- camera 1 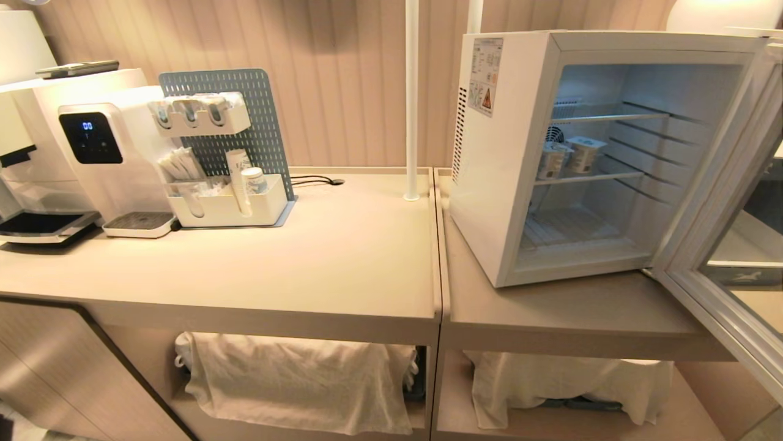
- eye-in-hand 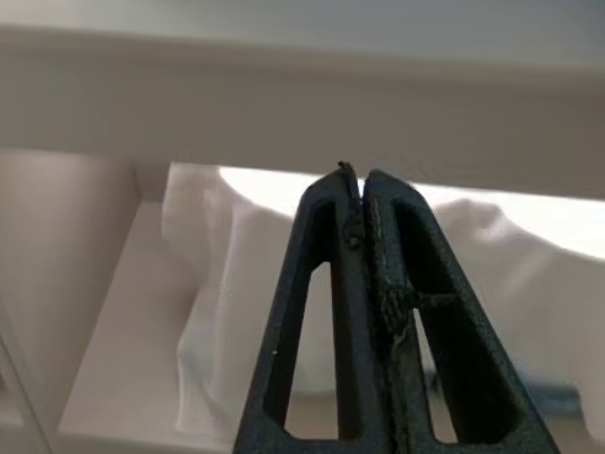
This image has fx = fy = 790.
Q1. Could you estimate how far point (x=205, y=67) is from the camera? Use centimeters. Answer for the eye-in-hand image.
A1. 45.2 centimeters

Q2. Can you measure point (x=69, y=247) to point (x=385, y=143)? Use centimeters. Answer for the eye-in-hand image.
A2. 43.9 centimeters

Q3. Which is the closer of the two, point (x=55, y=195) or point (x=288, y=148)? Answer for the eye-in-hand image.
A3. Point (x=288, y=148)

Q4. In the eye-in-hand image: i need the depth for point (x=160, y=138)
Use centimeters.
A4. 50.0 centimeters

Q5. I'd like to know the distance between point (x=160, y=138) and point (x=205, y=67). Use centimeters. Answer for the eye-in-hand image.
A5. 6.8 centimeters

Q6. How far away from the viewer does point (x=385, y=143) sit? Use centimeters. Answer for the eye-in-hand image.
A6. 47.9 centimeters

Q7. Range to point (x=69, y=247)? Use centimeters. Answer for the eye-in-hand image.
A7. 80.6 centimeters

